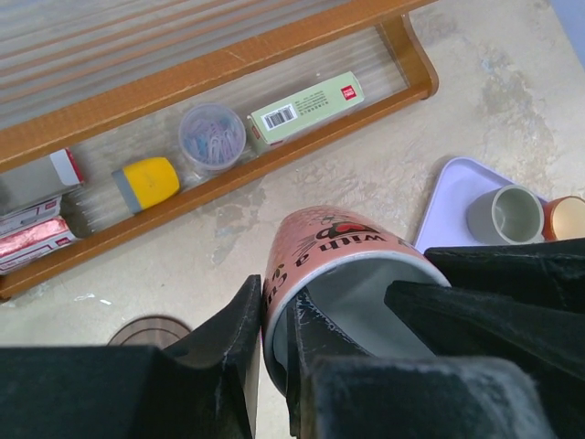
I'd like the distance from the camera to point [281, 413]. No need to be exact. 36 cm
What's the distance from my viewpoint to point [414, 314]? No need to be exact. 12 cm
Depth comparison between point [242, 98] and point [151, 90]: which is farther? point [242, 98]
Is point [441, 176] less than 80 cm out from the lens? yep
